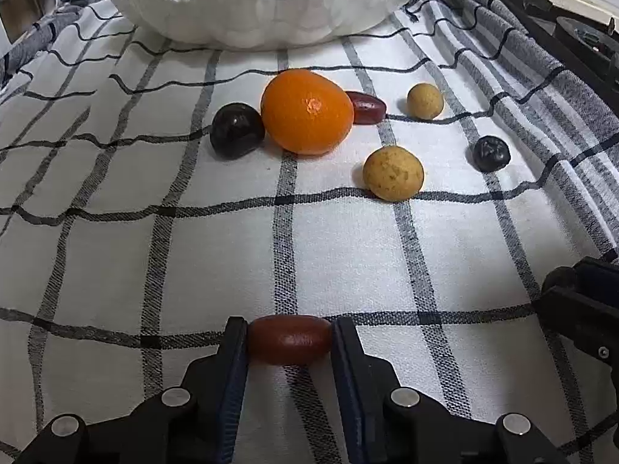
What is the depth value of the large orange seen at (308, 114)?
0.164 m

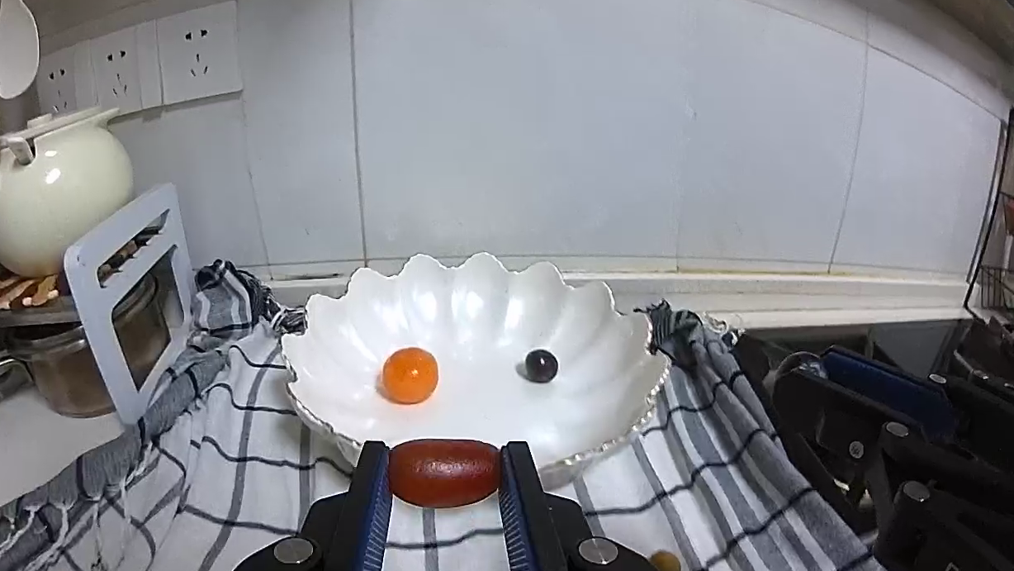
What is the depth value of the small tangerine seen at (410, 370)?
0.386 m

